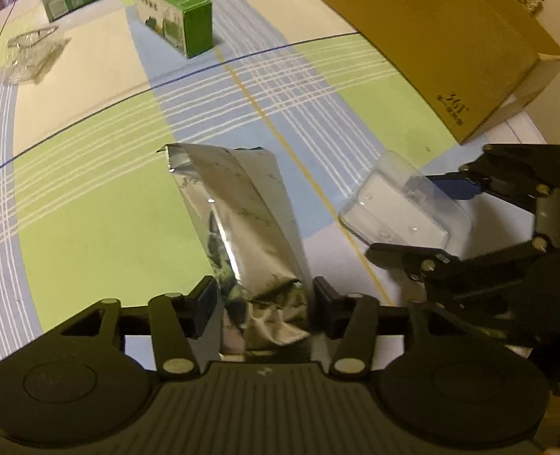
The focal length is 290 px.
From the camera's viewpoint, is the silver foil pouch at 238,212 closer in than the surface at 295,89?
Yes.
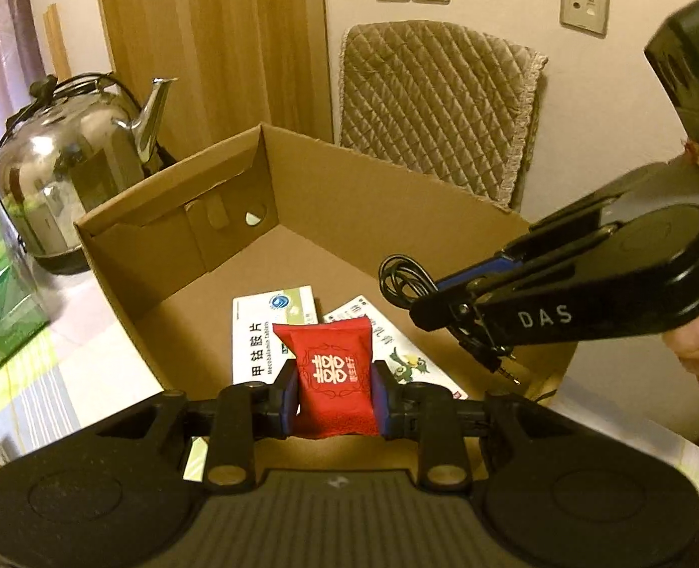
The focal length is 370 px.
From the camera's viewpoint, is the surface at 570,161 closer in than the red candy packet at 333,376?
No.
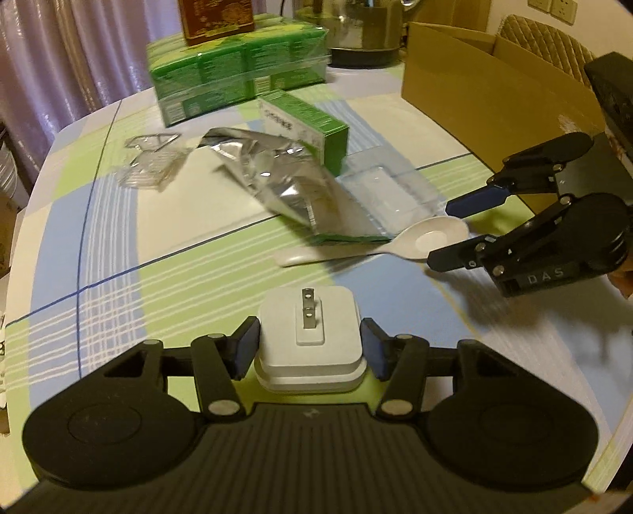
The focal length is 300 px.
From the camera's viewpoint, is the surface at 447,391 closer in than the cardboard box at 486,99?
Yes.
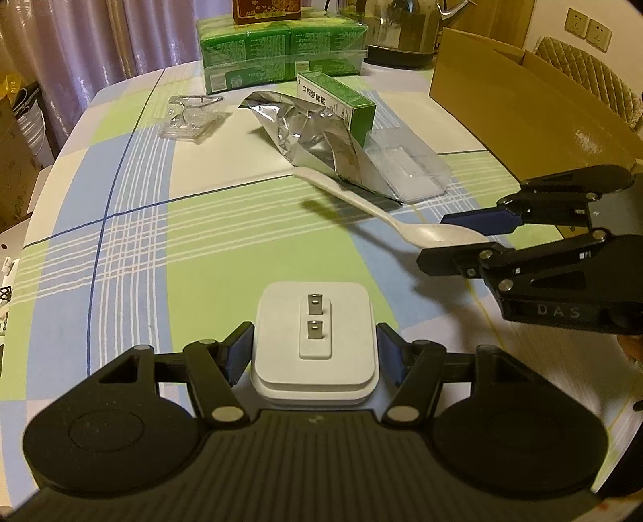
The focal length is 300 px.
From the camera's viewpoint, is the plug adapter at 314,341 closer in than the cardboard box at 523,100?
Yes.
